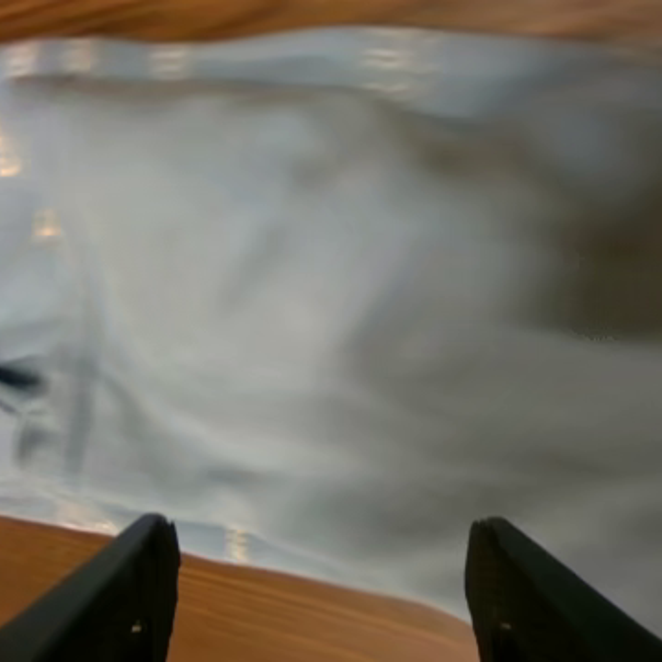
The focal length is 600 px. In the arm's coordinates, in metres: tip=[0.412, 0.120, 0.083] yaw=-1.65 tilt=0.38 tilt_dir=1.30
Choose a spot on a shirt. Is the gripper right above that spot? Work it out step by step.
Shirt: at (379, 276)
Where the gripper would land: (433, 348)
Error right in the picture: about -0.018 m
Error up in the picture: about 0.020 m
Picture right, in the arm's axes = (cos(yaw), sin(yaw)) = (cos(-1.65), sin(-1.65)) = (-0.079, -0.997)
Picture up, in the arm's axes = (-sin(yaw), cos(yaw)) = (0.997, -0.079)
Move = error right * picture right + error up * picture up = -0.018 * (-0.079, -0.997) + 0.020 * (0.997, -0.079) = (0.021, 0.016) m
Target = tip + move = (0.412, 0.120) + (0.021, 0.016) = (0.433, 0.136) m
Distance to move = sqrt(0.021^2 + 0.016^2) = 0.026 m
Lined up (within 0.02 m)? 0.026 >= 0.02, so no
